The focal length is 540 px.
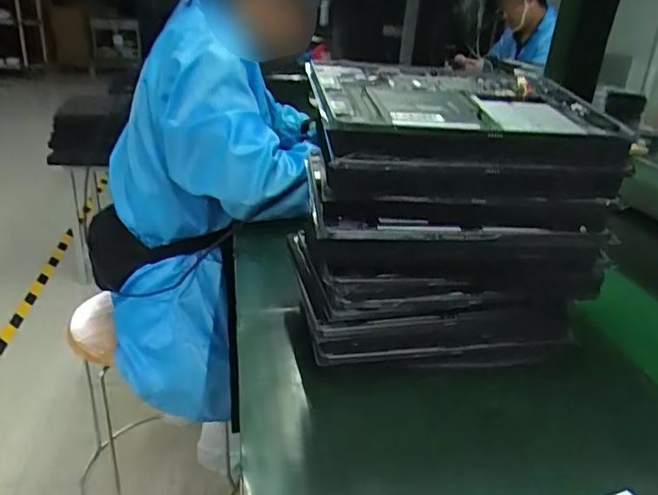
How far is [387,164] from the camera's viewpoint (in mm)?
417

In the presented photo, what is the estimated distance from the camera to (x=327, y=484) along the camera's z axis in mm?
500

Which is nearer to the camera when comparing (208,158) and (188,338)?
(208,158)

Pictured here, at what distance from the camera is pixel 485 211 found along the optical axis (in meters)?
0.454

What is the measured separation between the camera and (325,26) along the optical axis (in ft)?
6.796

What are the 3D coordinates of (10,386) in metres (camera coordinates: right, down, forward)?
(-0.929, 0.404, 1.561)

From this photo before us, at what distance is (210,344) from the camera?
939 millimetres

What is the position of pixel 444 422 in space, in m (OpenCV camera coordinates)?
(0.109, 0.165, 0.508)

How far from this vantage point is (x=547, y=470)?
1.601ft

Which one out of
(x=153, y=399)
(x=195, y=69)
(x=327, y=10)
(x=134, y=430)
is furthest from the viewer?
(x=327, y=10)

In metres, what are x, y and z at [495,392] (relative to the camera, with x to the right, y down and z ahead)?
(0.158, 0.137, 0.508)

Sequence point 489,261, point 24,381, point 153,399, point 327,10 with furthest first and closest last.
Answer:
point 327,10 → point 24,381 → point 153,399 → point 489,261

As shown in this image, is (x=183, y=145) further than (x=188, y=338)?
No

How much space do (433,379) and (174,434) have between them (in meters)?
1.065

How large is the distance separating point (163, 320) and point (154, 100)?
374 millimetres

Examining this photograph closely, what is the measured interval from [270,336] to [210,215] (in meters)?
0.359

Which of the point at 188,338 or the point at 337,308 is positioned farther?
the point at 188,338

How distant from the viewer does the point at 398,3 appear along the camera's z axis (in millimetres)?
2259

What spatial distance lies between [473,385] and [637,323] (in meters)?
0.169

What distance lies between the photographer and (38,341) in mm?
1641

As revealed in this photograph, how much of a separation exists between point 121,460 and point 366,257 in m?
1.127

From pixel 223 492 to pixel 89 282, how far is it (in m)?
1.082

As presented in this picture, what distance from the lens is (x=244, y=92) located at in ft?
2.533
